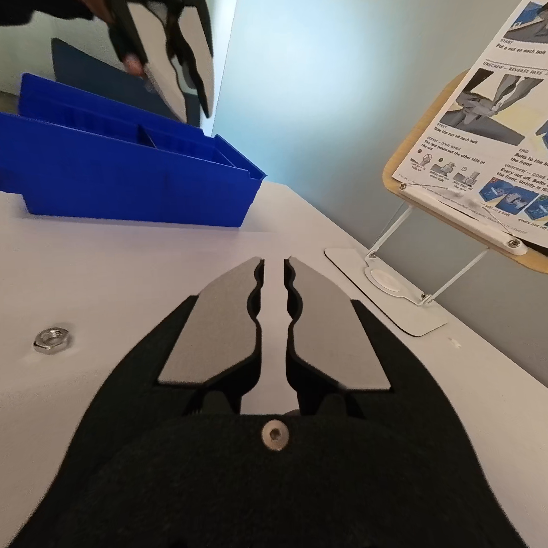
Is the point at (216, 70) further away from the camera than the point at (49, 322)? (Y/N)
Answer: Y
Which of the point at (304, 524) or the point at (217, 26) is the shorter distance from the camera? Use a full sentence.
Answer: The nearer to the camera, of the point at (304, 524) and the point at (217, 26), is the point at (304, 524).
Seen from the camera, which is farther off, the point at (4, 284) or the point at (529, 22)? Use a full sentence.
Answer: Of the point at (4, 284) and the point at (529, 22), the one farther from the camera is the point at (529, 22).
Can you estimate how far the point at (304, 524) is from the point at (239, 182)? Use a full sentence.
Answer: Measured point to point, the point at (239, 182) and the point at (304, 524) are 35.2 centimeters apart.
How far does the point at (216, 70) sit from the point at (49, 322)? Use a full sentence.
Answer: The distance of the point at (49, 322) from the point at (216, 70) is about 131.5 centimeters.
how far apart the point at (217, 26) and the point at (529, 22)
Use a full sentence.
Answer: The vector from the point at (217, 26) to the point at (529, 22) has a length of 113.8 centimeters.
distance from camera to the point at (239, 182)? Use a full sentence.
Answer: The estimated depth of the point at (239, 182) from the camera is 33.8 centimeters.
